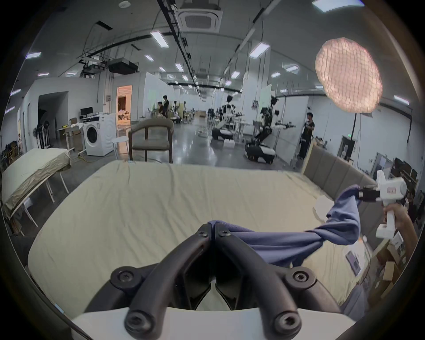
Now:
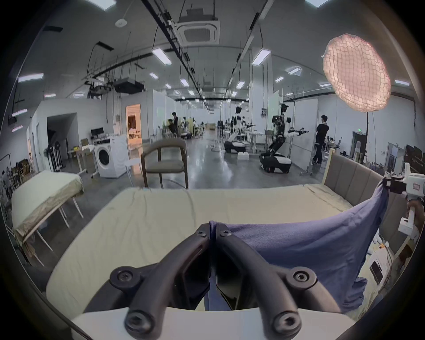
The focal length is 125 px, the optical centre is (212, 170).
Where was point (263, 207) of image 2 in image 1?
[239, 184]
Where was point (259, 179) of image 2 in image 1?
[242, 166]
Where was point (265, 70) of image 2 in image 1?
[262, 64]
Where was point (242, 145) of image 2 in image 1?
[229, 134]
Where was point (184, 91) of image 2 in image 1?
[178, 76]
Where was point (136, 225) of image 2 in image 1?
[119, 191]
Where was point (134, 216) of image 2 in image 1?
[117, 183]
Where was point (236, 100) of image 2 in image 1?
[229, 90]
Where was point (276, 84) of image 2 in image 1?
[272, 79]
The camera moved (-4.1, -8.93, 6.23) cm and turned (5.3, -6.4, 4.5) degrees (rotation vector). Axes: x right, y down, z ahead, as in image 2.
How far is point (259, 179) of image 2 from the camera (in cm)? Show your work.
Same point in image 1: (242, 166)
Lens distortion: small
Without the rotation = (242, 166) rotated by (-5.3, 6.4, -4.5) degrees = (257, 175)
Disparity in y = 175 − 179 = -4 px, too small to triangulate
Estimated depth ≈ 227.2 cm
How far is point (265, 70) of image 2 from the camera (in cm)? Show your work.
Same point in image 1: (262, 64)
Lens distortion: too large to triangulate
Estimated depth ≈ 444.3 cm
